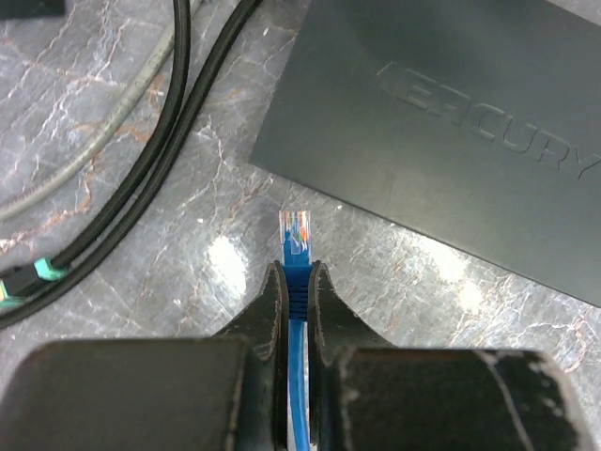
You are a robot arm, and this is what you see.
Question: Where along the depth axis is the point at column 193, row 259, counting from the camera (centimeters)? Number only.
Answer: 16.8

Question: Need depth of the point at column 496, row 170 from the camera. Use centimeters. Number only.
Answer: 16.8

Question: how far away is the point at column 8, row 346 from the camera in this shot
Use centimeters. Number only.
Answer: 16.9

Question: Report the point-to-point distance between the point at column 193, row 259 and the point at column 110, row 272. Use centimeters. Number only.
Answer: 3.9

Question: how far the point at column 8, row 346 from the point at column 496, row 170
Use centimeters. Number only.
Answer: 23.9

Question: Depth reading at the point at column 245, row 292 (centimeters)? Number only.
Answer: 17.0

